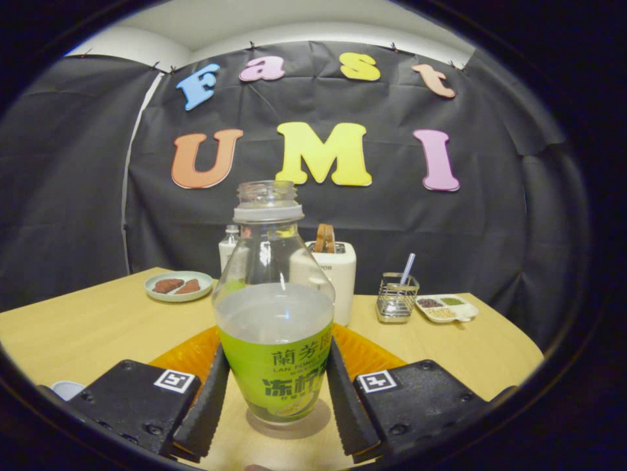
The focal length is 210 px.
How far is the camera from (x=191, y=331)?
1.003ft

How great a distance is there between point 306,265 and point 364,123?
722 mm

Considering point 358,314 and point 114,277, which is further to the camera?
point 114,277

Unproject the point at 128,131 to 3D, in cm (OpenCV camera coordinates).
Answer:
(-89.2, -63.0, 60.2)

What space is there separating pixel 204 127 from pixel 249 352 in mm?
903

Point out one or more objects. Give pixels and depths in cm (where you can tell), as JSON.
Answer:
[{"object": "wire holder", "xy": [397, 299]}, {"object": "pale cup", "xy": [66, 390]}, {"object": "small white bottle", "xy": [228, 252]}, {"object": "plate", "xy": [179, 286], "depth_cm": 49.6}, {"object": "wooden table", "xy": [85, 327]}, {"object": "ribbed orange coaster", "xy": [183, 356], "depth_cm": 7.9}]

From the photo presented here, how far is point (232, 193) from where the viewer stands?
2.191 ft

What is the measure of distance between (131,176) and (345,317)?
106.4cm

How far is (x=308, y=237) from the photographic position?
0.66m

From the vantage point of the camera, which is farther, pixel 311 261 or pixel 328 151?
pixel 328 151

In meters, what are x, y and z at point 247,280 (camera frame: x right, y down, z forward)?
(-0.030, 0.024, 0.092)

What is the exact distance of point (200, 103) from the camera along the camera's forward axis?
0.65 meters

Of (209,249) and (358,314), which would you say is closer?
(358,314)

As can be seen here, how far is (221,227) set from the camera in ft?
2.21

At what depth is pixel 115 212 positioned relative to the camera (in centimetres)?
62.5

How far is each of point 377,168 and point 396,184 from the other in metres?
0.08

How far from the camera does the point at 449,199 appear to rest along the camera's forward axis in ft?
1.96

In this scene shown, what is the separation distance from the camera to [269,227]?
0.322ft
